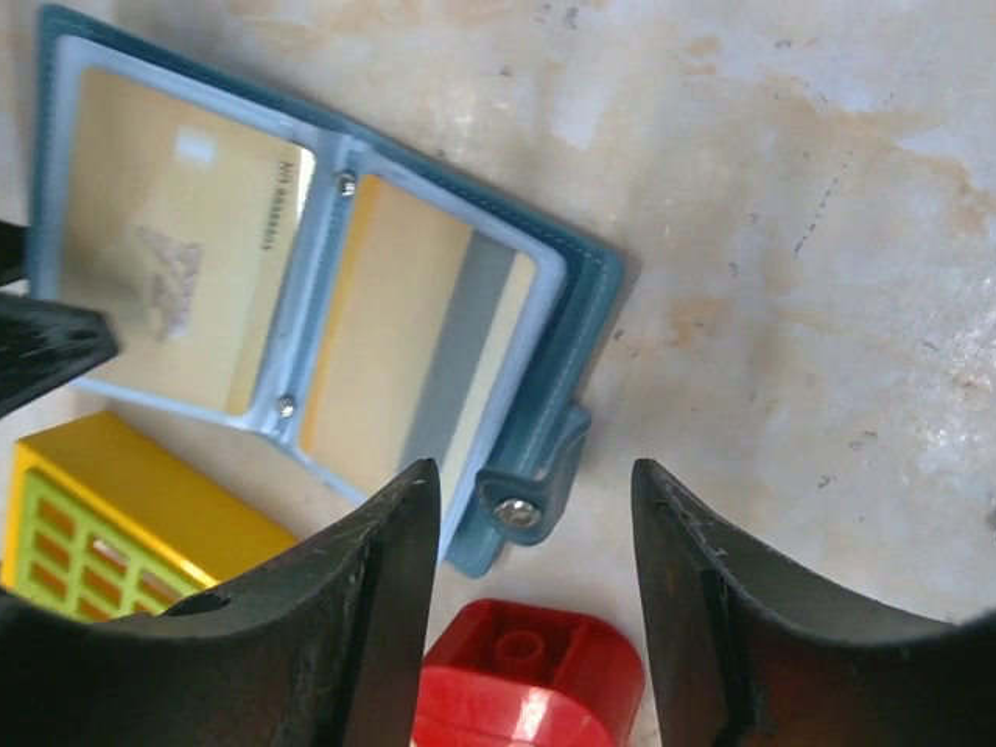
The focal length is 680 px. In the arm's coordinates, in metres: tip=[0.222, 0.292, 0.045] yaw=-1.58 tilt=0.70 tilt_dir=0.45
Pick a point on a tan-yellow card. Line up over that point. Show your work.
Tan-yellow card: pixel (184, 179)
Where the gripper would land: (571, 437)
Error right in the picture ~ -0.102 m
Error up in the picture ~ 0.063 m
Picture right, in the arm's axes = (cos(yaw), sin(yaw)) = (cos(-1.58), sin(-1.58)) = (-0.009, -1.000)
Picture up, in the arm's axes = (-sin(yaw), cos(yaw)) = (1.000, -0.009)
Move = error right * picture right + error up * picture up = -0.102 * (-0.009, -1.000) + 0.063 * (1.000, -0.009) = (0.064, 0.101) m
Target = tip + move = (0.222, 0.292) + (0.064, 0.101) = (0.286, 0.393) m
Length of the move = sqrt(0.064**2 + 0.101**2) = 0.120 m
Lined up already (within 0.02 m)? 0.120 >= 0.02, so no
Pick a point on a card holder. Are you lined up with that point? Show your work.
Card holder: pixel (354, 307)
Where the gripper would land: (571, 437)
Error right in the picture ~ -0.059 m
Error up in the picture ~ 0.030 m
Picture right, in the arm's axes = (cos(yaw), sin(yaw)) = (cos(-1.58), sin(-1.58)) = (-0.009, -1.000)
Picture up, in the arm's axes = (-sin(yaw), cos(yaw)) = (1.000, -0.009)
Move = error right * picture right + error up * picture up = -0.059 * (-0.009, -1.000) + 0.030 * (1.000, -0.009) = (0.031, 0.059) m
Target = tip + move = (0.222, 0.292) + (0.031, 0.059) = (0.253, 0.351) m
Length of the move = sqrt(0.031**2 + 0.059**2) = 0.067 m
Lined up (within 0.02 m)? 0.067 >= 0.02, so no
